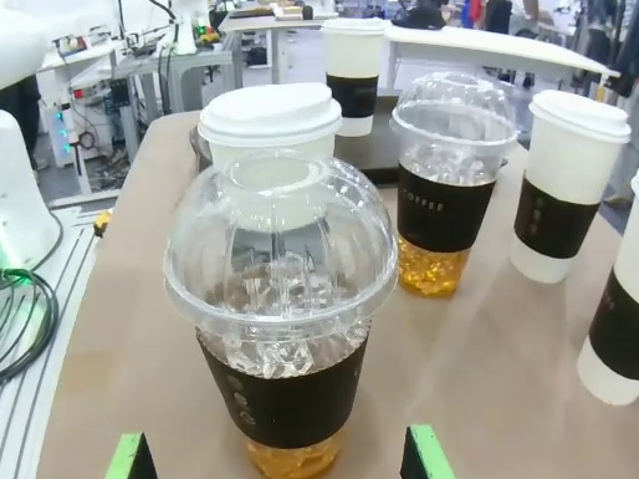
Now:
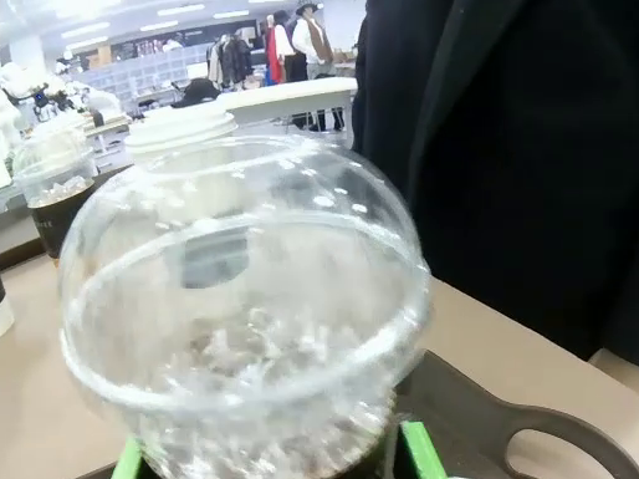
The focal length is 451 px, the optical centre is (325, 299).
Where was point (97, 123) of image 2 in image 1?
[305, 16]
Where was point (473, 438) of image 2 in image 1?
out of view
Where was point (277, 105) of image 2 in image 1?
[504, 57]
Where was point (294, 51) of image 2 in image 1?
out of view
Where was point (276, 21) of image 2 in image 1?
out of view
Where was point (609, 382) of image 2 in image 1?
out of view
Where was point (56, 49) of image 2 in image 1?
out of view
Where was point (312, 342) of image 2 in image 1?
moved
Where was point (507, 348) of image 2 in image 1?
out of view
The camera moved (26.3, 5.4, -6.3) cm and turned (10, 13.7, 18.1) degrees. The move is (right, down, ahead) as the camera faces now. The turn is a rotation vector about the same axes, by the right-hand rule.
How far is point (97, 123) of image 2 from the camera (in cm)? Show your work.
Match in image 1: (305, 16)
Lens distortion: too large to triangulate
Estimated depth: about 200.0 cm
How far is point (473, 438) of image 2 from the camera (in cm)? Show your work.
Match in image 1: out of view, so can't triangulate
Estimated depth: about 23.6 cm
